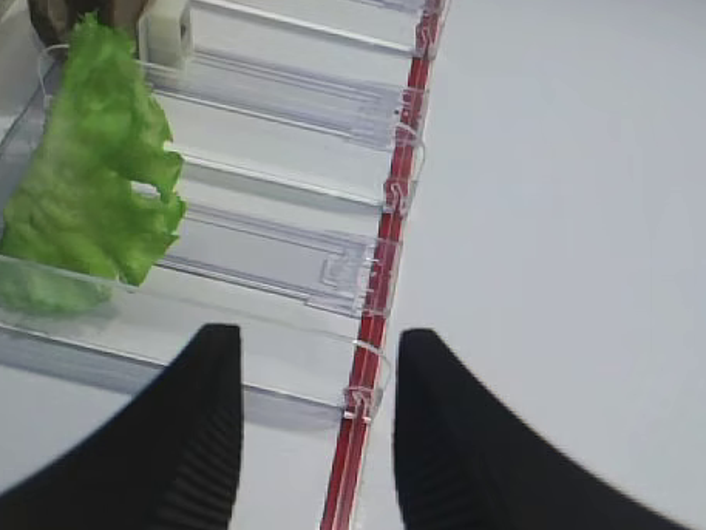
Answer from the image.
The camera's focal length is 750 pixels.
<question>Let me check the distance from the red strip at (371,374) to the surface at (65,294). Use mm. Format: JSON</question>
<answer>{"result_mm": 126}</answer>
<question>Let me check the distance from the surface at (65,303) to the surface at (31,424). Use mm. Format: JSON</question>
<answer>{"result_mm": 47}</answer>
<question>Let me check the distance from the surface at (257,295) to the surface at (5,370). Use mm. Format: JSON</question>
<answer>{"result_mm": 102}</answer>
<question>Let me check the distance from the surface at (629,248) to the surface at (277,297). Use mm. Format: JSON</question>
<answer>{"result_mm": 173}</answer>
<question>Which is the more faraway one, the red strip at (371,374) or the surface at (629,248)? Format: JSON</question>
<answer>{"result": "surface at (629,248)"}</answer>
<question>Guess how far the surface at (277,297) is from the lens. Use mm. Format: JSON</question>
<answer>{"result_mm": 327}</answer>
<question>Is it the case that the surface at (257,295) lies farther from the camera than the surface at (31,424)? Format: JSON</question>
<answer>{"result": true}</answer>
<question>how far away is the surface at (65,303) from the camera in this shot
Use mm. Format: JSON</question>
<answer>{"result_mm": 301}</answer>
